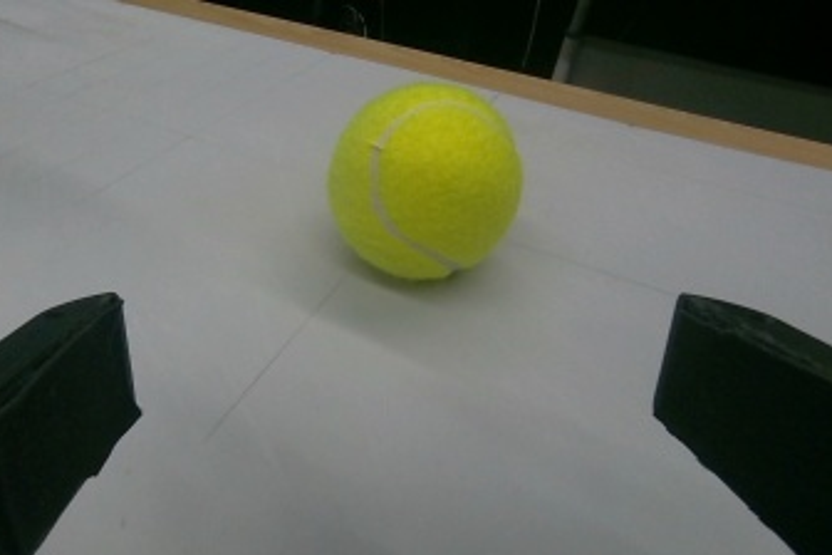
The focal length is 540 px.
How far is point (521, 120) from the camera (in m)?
0.306
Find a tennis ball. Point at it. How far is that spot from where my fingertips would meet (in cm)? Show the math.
Where the fingertips would meet: at (390, 338), depth ≈ 11.2 cm
Tennis ball: at (427, 169), depth ≈ 15.8 cm
Ahead = object depth - fingertip depth = 15.8 - 11.2 = 4.6 cm
Right of the fingertips ≈ 1.4 cm
Down from the fingertips ≈ -4.6 cm
Straight-line distance = √(ahead² + right² + down²) = √(4.6² + 1.4² + (-4.6)²) = 6.7 cm
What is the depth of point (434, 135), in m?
0.159
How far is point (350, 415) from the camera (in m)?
0.156
